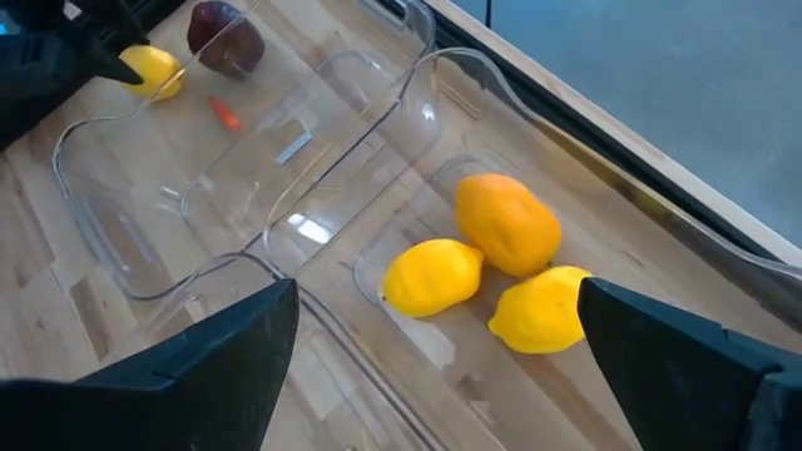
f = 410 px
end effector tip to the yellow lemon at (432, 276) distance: 15.2 cm
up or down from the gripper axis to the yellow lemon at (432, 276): down
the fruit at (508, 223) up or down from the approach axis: down
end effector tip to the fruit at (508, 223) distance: 15.9 cm
